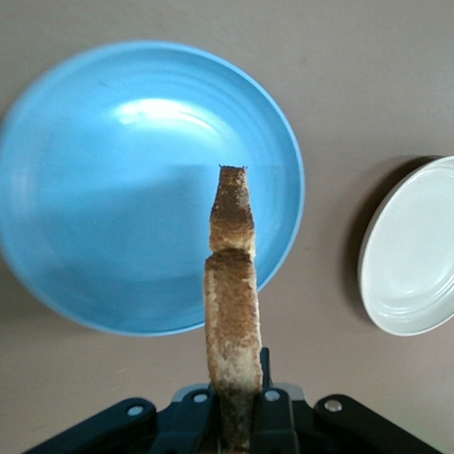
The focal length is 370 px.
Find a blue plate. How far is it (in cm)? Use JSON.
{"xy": [109, 151], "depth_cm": 23.7}
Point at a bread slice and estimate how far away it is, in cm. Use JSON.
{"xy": [233, 229], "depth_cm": 14.0}
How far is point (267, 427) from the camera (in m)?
0.096
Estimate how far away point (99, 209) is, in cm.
24.3
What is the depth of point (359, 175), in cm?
34.4
